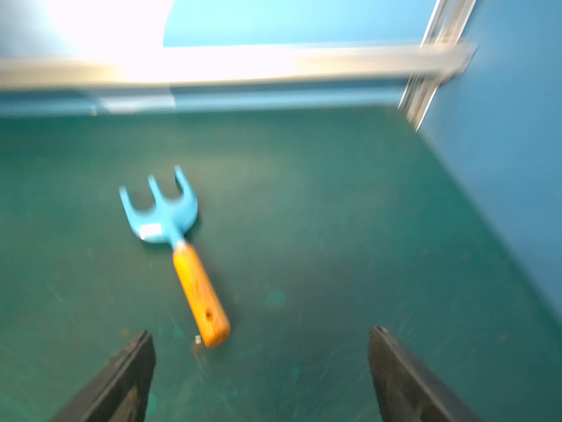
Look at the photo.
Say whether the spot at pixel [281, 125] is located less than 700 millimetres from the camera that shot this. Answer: yes
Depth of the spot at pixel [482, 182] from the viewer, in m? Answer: 0.346 metres
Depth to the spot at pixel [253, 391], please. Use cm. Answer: 20.4 centimetres
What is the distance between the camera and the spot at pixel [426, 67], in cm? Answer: 37.5 centimetres
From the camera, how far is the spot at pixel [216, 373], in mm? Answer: 208 millimetres
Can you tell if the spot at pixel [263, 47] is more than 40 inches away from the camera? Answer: no
